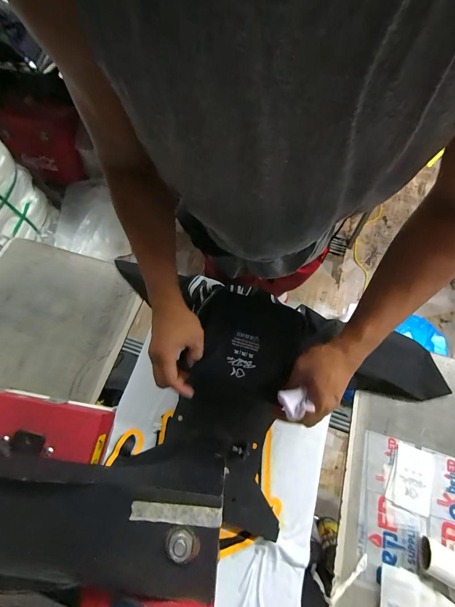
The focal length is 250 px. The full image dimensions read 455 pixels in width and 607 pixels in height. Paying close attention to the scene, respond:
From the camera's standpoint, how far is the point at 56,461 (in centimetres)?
29.2

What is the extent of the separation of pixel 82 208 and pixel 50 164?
1.738ft

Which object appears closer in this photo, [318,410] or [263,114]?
[263,114]

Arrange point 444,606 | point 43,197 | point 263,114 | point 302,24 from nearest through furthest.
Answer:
point 302,24, point 263,114, point 444,606, point 43,197

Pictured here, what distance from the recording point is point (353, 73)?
170 mm

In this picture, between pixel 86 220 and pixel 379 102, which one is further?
pixel 86 220

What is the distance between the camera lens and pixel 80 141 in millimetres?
1250

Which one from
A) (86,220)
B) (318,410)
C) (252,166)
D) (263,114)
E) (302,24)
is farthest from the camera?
(86,220)

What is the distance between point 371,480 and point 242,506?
0.801 feet

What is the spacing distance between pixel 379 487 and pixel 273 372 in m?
0.274

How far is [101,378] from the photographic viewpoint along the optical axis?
20.71 inches

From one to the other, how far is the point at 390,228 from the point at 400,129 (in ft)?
5.277

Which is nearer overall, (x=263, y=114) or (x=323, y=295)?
(x=263, y=114)

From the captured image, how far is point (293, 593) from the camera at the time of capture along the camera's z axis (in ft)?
1.325

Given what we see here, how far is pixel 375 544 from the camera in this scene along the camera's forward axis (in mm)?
426

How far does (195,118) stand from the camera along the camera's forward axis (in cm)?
21.2

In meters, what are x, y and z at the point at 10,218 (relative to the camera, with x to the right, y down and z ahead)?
(-1.117, -0.435, 1.277)

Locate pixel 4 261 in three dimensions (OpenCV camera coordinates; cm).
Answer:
(-54.6, -10.3, 60.8)

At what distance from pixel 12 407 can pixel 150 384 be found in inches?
9.19

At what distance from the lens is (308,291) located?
4.769ft

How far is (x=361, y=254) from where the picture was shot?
4.904 feet

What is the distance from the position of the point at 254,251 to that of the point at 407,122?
288 millimetres

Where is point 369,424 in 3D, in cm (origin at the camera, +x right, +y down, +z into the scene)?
(27.9, 23.9, 48.9)
